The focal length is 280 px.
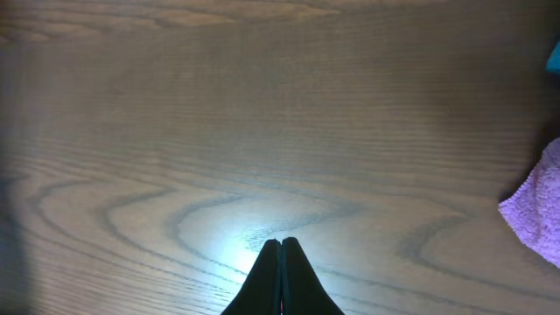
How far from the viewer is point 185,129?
306 millimetres

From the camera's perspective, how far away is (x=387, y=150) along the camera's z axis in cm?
24.9

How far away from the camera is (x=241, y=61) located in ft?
0.96

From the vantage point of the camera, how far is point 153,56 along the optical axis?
12.67 inches

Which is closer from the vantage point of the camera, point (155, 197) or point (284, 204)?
point (284, 204)

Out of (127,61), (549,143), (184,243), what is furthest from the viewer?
(127,61)

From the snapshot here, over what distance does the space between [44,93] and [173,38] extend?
0.20 metres

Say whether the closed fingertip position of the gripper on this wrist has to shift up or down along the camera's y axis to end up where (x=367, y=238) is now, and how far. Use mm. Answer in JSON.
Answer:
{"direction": "down", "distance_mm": 38}

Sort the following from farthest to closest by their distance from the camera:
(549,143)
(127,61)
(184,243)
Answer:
(127,61)
(184,243)
(549,143)

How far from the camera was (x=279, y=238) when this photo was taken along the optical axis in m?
0.27

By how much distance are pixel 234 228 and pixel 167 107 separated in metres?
0.15

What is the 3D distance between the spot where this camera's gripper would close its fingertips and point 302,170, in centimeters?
17.8

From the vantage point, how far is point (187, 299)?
298 mm

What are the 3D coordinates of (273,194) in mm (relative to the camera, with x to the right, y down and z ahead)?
(-4, 37, 276)

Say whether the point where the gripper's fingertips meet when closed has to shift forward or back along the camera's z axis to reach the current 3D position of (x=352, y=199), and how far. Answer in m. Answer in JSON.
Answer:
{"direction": "forward", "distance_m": 0.161}

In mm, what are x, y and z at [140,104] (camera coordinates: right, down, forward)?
(-157, -59, 324)

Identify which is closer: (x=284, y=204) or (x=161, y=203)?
(x=284, y=204)

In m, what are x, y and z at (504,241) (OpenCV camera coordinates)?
(0.180, 0.067, 0.222)

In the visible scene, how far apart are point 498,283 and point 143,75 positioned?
395 millimetres

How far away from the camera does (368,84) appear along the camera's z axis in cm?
25.6

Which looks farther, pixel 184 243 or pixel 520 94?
pixel 184 243

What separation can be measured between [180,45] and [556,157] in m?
0.34

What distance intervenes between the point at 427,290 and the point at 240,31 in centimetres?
29.7

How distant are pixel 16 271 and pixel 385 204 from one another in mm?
464

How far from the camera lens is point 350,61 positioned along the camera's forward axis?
0.26 m

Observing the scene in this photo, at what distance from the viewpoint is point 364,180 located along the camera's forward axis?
0.832ft

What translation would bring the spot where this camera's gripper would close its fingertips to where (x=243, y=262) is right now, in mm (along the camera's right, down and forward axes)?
(-33, 71, 188)
